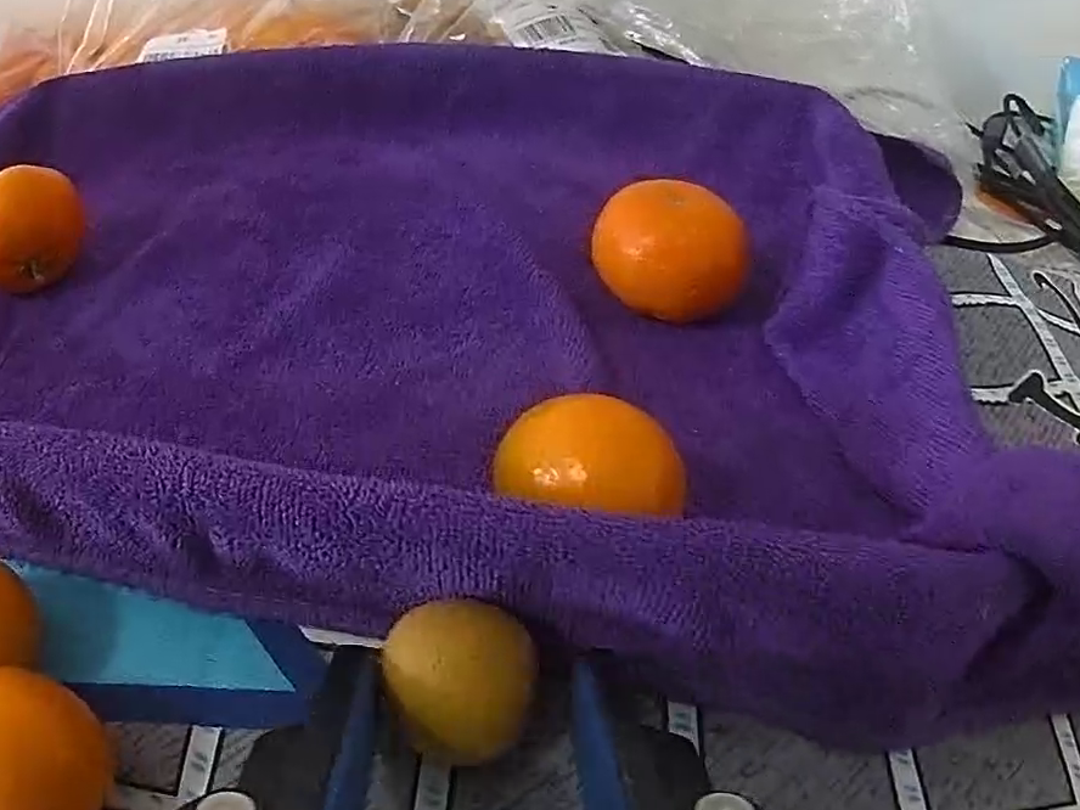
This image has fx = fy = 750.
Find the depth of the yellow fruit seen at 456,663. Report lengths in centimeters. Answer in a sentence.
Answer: The camera is separated from the yellow fruit seen at 456,663 by 11.0 centimeters.
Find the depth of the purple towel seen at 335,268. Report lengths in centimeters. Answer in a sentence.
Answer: The camera is separated from the purple towel seen at 335,268 by 20.0 centimeters.
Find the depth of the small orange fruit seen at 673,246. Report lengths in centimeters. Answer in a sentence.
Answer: The camera is separated from the small orange fruit seen at 673,246 by 16.9 centimeters.
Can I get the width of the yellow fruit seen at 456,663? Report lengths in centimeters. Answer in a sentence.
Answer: A gripper closing on the yellow fruit seen at 456,663 needs an opening of about 2.4 centimeters.
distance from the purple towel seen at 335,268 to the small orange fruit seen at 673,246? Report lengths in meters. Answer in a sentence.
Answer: The purple towel seen at 335,268 and the small orange fruit seen at 673,246 sit about 0.092 meters from each other.
